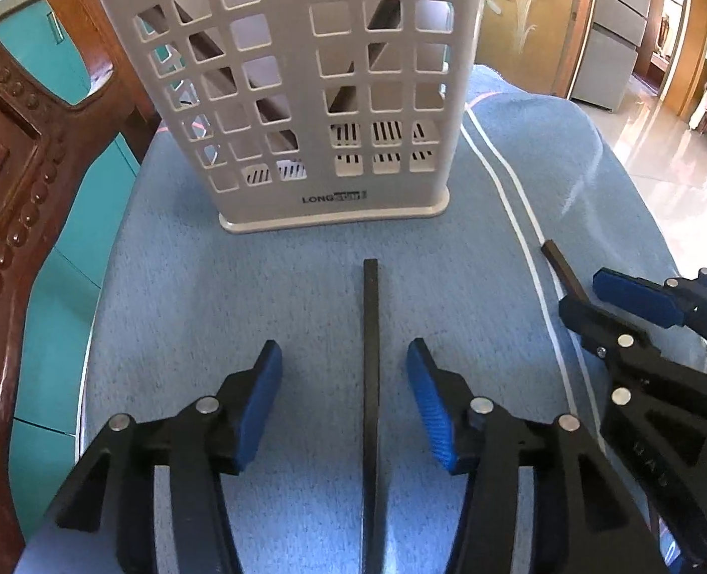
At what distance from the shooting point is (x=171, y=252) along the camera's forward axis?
0.452 feet

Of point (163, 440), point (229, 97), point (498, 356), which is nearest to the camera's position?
point (163, 440)

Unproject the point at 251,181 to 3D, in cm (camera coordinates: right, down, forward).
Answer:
(-4.3, -4.4, 12.0)

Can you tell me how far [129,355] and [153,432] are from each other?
0.07m

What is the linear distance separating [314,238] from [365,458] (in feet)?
0.31

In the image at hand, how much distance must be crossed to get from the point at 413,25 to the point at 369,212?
8.7 cm

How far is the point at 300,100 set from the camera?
0.09 metres

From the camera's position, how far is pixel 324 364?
0.364 feet

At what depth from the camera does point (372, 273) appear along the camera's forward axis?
4.99 inches

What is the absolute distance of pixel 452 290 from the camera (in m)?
0.12

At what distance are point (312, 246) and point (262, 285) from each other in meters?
0.03

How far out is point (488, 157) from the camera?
161 millimetres

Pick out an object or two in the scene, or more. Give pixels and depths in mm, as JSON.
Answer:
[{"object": "black chopstick", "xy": [370, 349], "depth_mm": 111}, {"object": "cream utensil basket", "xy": [306, 99], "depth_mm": 88}, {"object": "blue cloth", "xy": [266, 299], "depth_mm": 125}]

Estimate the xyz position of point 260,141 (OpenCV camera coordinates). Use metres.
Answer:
(-0.034, -0.054, 0.101)

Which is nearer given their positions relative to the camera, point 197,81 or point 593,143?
point 197,81

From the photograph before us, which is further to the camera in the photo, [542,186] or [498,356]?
[542,186]

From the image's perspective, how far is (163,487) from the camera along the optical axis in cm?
8.5

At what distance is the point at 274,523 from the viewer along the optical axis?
0.266 feet
